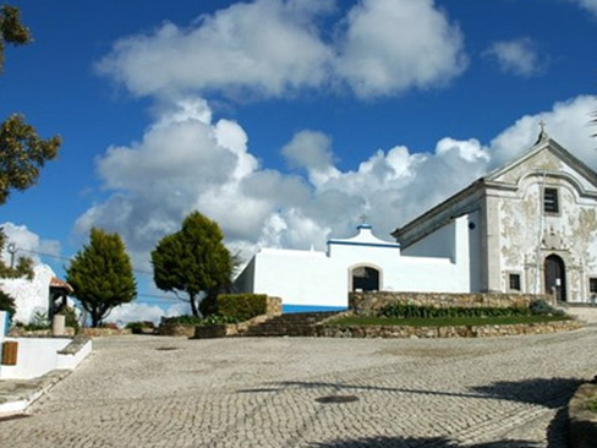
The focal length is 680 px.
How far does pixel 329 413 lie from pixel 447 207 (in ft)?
105

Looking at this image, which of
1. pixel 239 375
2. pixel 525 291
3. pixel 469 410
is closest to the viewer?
pixel 469 410

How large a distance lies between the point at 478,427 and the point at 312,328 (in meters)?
16.9

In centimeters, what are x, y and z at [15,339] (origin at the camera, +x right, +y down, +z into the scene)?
(-718, 294, 1768)

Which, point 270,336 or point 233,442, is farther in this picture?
point 270,336

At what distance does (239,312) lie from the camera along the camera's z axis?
3089 cm

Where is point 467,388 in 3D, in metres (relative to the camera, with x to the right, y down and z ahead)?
(3.13, 3.04, 12.27)

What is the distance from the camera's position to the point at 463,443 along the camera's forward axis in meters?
8.16

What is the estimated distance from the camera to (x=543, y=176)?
37.8 meters

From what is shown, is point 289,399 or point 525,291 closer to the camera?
point 289,399

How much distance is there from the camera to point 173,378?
15.7 metres

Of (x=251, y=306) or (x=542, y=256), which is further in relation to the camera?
(x=542, y=256)

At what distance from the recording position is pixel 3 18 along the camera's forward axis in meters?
11.6

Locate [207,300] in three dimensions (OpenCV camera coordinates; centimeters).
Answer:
(-504, 426, 3799)

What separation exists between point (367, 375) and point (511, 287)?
77.2 ft

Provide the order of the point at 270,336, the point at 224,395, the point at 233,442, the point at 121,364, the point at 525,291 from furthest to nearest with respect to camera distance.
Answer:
the point at 525,291, the point at 270,336, the point at 121,364, the point at 224,395, the point at 233,442

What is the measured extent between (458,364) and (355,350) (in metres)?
4.75

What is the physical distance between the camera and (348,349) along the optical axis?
20.5 meters

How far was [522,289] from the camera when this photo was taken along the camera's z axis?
118ft

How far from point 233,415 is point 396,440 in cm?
300

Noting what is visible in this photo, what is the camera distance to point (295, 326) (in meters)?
26.9

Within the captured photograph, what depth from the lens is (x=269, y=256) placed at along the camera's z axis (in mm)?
33994

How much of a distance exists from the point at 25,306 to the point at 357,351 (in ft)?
81.1
